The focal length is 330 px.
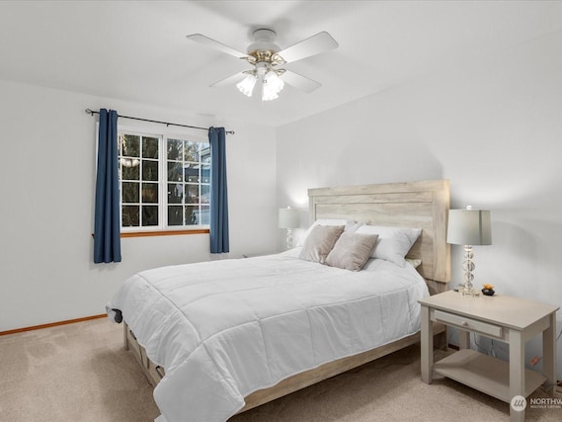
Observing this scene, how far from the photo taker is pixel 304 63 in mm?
2840

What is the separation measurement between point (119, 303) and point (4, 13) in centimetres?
211

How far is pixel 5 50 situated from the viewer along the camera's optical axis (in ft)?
8.40

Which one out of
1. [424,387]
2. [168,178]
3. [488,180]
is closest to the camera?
[424,387]

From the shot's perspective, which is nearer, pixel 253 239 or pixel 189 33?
pixel 189 33

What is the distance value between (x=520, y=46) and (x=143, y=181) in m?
3.90

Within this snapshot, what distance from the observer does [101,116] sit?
3.57 metres

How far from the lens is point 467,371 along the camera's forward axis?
2286 mm

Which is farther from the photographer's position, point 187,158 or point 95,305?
point 187,158

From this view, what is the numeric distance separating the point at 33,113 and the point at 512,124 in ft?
14.2

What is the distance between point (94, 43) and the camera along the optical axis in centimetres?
246

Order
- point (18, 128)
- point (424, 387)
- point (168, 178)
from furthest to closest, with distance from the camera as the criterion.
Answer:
point (168, 178) → point (18, 128) → point (424, 387)

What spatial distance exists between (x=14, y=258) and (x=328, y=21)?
3555 millimetres

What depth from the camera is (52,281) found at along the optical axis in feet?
11.1

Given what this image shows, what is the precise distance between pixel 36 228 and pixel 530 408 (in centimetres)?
432

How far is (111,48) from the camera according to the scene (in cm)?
254

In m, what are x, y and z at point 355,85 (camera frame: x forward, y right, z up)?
(3.36, 0.74, 1.26)

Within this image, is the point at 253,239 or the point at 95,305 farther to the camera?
the point at 253,239

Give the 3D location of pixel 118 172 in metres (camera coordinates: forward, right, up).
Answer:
(3.66, -1.82, 0.43)

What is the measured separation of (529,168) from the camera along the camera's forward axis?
2.48m

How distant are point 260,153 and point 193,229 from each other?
4.96ft

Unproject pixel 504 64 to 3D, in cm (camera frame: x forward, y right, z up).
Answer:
(262, 173, 113)

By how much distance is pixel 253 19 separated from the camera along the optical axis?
7.07 ft
